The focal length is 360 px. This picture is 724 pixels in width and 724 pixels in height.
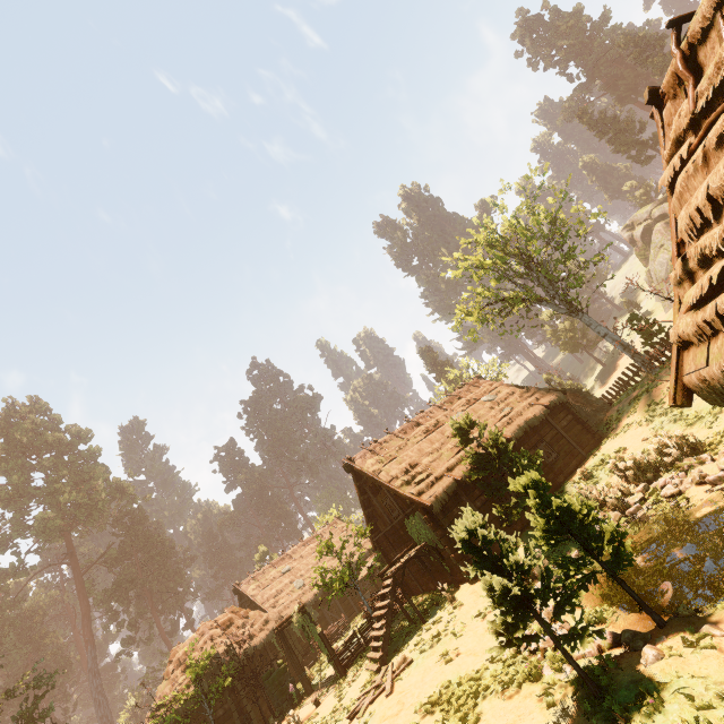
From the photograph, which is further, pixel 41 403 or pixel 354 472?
pixel 41 403

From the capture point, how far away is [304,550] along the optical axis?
35094mm

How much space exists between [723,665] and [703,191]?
24.4 ft

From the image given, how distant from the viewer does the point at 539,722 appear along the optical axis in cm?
691

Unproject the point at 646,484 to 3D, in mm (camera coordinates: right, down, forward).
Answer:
(10843, 4678, 13797)

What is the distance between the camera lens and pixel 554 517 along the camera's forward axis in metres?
7.87

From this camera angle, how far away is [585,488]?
15109 mm

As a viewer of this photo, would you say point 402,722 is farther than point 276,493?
No

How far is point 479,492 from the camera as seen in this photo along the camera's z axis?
682 inches

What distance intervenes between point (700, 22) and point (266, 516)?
73940 mm

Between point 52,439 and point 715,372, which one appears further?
point 52,439

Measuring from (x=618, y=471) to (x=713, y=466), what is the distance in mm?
4344

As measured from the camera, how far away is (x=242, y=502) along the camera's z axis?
7469 centimetres

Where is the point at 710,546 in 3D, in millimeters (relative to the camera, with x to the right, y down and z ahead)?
(9174, 4862, 9516)

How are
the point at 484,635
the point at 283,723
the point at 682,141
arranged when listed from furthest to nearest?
1. the point at 283,723
2. the point at 484,635
3. the point at 682,141

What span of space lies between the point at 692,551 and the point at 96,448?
71.2 meters

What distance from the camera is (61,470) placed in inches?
2147

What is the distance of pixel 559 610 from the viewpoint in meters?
7.08

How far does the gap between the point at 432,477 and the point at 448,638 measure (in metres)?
6.29

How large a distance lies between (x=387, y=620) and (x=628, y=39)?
231ft

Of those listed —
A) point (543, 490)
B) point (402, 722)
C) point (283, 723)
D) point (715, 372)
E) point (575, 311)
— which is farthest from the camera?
point (575, 311)

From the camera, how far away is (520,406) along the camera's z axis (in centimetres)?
2148

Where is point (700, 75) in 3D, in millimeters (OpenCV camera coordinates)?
(5795, -4905, 6191)
